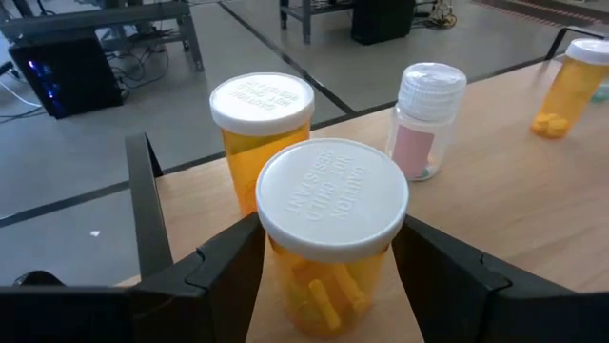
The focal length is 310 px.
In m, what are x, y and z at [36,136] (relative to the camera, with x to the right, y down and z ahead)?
(-1.849, -0.255, 2.087)

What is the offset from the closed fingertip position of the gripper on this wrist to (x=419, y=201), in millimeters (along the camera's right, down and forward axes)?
(55, -3, 68)

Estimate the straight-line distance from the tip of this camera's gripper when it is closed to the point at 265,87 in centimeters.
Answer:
7.3

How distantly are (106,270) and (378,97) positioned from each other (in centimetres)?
202.0

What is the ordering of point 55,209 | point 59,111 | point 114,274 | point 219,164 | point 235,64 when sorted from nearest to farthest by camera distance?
point 219,164 < point 114,274 < point 55,209 < point 59,111 < point 235,64

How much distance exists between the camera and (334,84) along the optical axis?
2545 millimetres

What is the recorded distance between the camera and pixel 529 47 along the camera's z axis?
3.023m

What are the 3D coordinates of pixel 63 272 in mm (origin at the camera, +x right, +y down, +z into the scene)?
(-1038, 421, 1299)

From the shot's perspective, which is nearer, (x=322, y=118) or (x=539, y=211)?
(x=539, y=211)

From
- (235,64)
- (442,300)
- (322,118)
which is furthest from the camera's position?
(235,64)

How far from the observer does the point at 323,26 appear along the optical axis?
366.4cm

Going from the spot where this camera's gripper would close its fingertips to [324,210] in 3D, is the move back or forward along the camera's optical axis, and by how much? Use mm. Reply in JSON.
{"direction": "back", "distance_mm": 28}

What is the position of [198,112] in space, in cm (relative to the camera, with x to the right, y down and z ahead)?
(-79.7, -44.9, 226.3)

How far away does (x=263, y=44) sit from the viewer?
10.652 ft

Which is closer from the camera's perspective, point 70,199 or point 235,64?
point 70,199

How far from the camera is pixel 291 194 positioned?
0.085 metres

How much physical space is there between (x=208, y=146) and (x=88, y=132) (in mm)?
908

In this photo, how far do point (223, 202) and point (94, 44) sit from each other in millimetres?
2618

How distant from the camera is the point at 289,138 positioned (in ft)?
0.423

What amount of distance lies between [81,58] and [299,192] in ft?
9.001

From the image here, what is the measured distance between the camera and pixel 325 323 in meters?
0.114

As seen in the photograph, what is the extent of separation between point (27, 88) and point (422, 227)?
3579mm

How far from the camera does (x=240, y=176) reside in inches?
5.77

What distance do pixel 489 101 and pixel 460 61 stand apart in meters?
3.014

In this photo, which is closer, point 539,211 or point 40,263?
point 539,211

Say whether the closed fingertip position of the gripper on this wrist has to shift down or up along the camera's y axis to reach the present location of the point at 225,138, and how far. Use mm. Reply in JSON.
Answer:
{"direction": "up", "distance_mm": 35}

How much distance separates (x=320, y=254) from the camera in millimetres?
77
